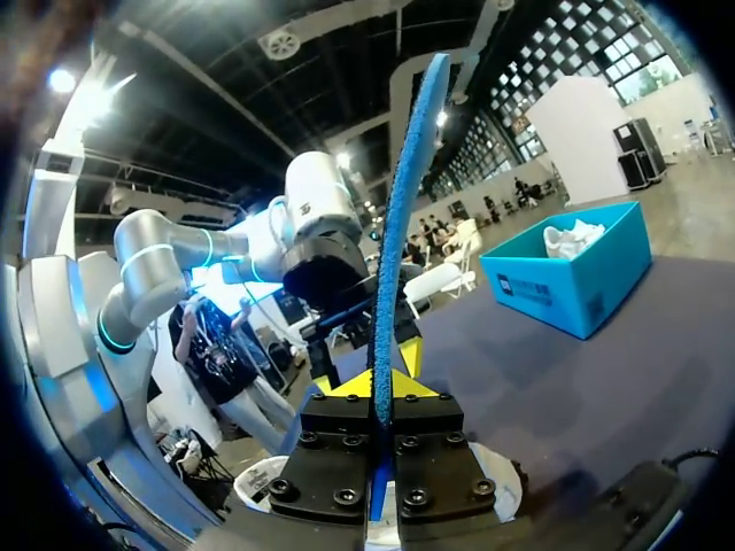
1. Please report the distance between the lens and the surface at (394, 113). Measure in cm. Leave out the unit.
527.0
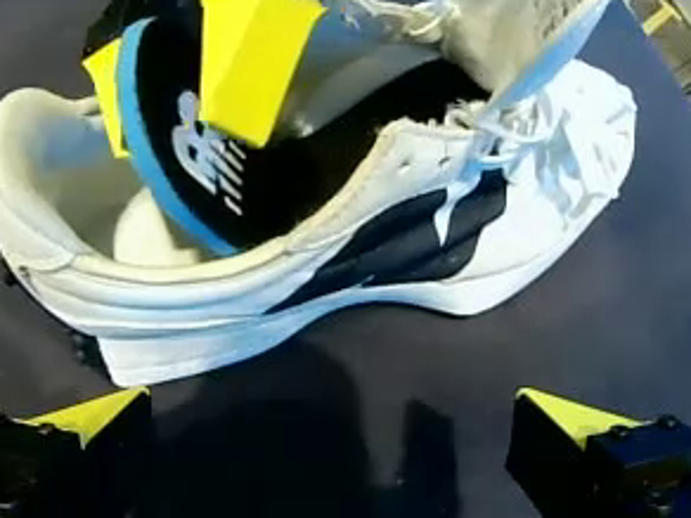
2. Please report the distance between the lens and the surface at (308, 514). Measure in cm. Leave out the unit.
18.5
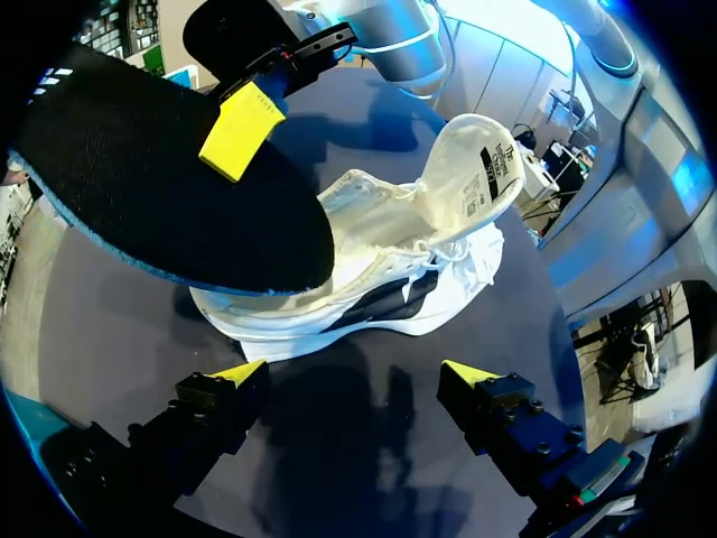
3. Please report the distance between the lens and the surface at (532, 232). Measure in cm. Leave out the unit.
87.4
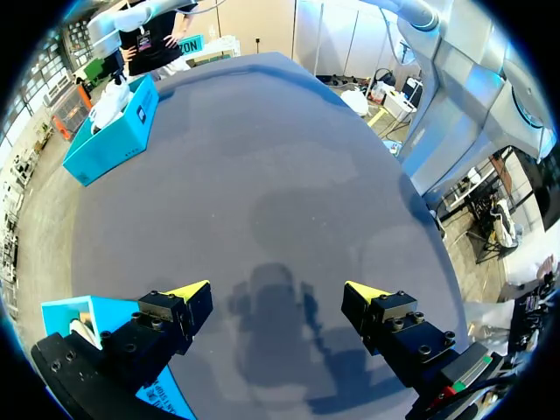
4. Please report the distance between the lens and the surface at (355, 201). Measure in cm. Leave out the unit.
34.7
